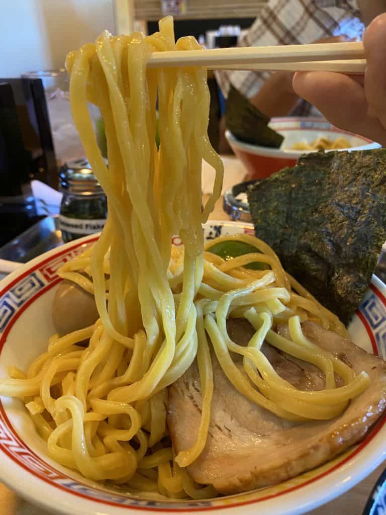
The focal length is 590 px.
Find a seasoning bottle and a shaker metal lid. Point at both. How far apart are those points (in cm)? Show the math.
Seasoning bottle: pixel (81, 201), depth ≈ 56.6 cm
Shaker metal lid: pixel (79, 178), depth ≈ 56.2 cm
Gap across the image ≈ 2.2 cm
Depth gap = 56.6 - 56.2 = 0.4 cm
Total distance = √(gap across the image² + depth gap²) = √(2.2² + 0.4²) = 2.2 cm
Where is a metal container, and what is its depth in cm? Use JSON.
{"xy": [237, 202], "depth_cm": 59.7}
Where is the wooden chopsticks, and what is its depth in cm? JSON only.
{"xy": [270, 58], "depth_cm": 35.1}
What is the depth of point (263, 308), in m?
0.427
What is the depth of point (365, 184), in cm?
44.0
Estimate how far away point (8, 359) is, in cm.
41.5
